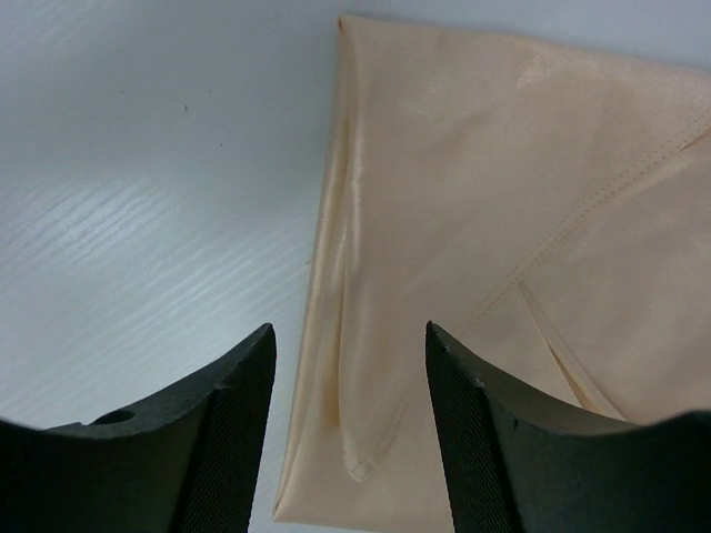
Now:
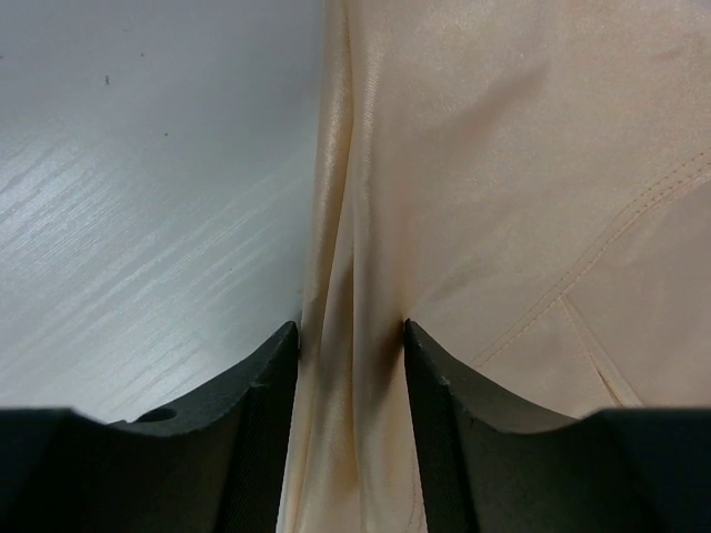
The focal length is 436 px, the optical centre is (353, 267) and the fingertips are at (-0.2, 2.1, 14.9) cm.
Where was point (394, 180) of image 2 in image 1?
[382, 186]
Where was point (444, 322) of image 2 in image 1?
[421, 301]
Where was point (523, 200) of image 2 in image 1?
[486, 204]
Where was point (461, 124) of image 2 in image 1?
[437, 146]
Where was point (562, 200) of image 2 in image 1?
[518, 205]
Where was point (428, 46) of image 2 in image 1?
[410, 90]
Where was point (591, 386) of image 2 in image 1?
[544, 361]
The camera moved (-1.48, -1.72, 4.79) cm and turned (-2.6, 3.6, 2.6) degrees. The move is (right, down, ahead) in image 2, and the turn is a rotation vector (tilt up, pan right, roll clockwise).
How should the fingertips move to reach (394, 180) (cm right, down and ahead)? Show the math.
Same point in image 1: (382, 186)
Lens distortion: small
With the camera's turn undone = (382, 186) rotated by (2.6, -3.6, -2.6) degrees = (351, 165)
Shift in x = 351 − 394 = -43 px
Pixels from centre = 351 − 353 = -2 px
Depth = (focal length × move right − pixels from centre × move ahead) / shift = (436 × (-1.48) − (-2) × 4.79) / (-43) = (-645.28 − (-9.58)) / (-43) = -635.7 / (-43) = 14.8 cm
Right of the camera = (x − centre x) × depth / focal length = (394 − 353) × 14.8 / 436 = 1.4 cm
Down from the camera = (y − centre y) × depth / focal length = (180 − 267) × 14.8 / 436 = -3.0 cm
Offset = (right, down, depth) − fingertips = (1.4, -3.0, 14.8) − (-0.2, 2.1, 14.9) = (1.6, -5.1, -0.1) cm
Between the fingers? no
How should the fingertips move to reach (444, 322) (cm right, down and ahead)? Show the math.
Same point in image 1: (421, 301)
Lens distortion: small
With the camera's turn undone = (421, 301) rotated by (2.6, -3.6, -2.6) degrees = (394, 278)
Shift in x = 394 − 444 = -50 px
Pixels from centre = 394 − 353 = 41 px
Depth = (focal length × move right − pixels from centre × move ahead) / shift = (436 × (-1.48) − 41 × 4.79) / (-50) = (-645.28 − 196.39) / (-50) = -841.67 / (-50) = 16.8 cm
Right of the camera = (x − centre x) × depth / focal length = (444 − 353) × 16.8 / 436 = 3.5 cm
Down from the camera = (y − centre y) × depth / focal length = (322 − 267) × 16.8 / 436 = 2.1 cm
Offset = (right, down, depth) − fingertips = (3.5, 2.1, 16.8) − (-0.2, 2.1, 14.9) = (3.7, 0.0, 1.9) cm
Between the fingers? maybe
